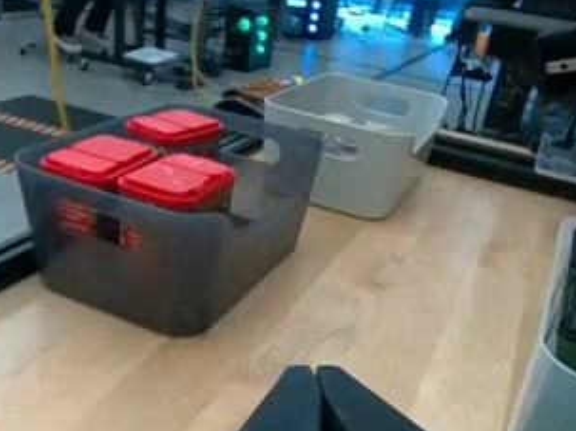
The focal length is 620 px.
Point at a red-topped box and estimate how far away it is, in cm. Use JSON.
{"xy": [179, 130], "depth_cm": 42.8}
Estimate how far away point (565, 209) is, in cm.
62.2
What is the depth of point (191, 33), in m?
4.47
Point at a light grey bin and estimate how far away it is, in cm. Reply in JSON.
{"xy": [356, 99], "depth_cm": 68.5}
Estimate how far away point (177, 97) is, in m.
3.87
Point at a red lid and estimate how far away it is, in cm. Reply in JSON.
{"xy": [162, 185], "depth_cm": 33.0}
